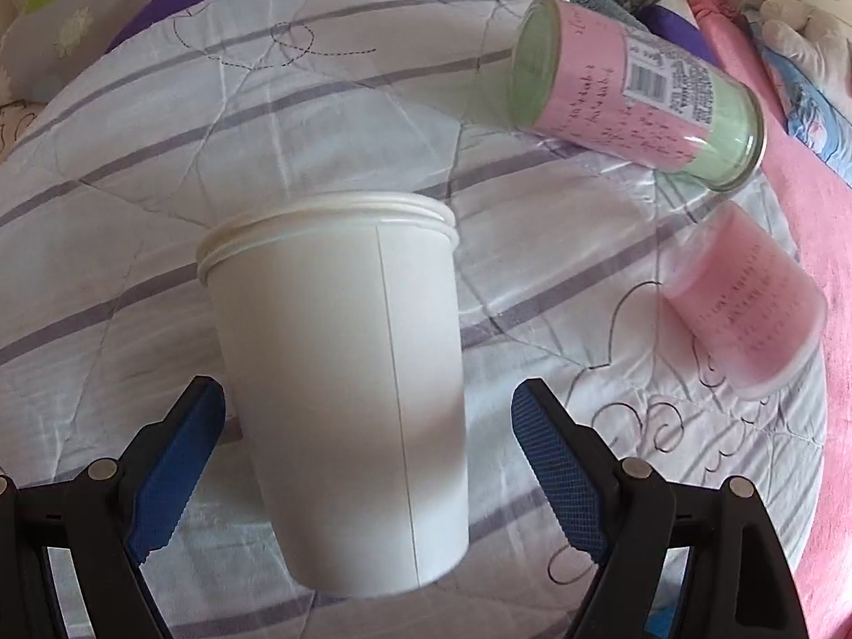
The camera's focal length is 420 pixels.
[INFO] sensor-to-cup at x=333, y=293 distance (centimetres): 8.6
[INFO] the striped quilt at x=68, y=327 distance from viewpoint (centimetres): 14.0
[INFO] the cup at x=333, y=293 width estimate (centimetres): 5.6
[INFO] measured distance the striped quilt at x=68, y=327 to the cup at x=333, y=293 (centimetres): 12.8
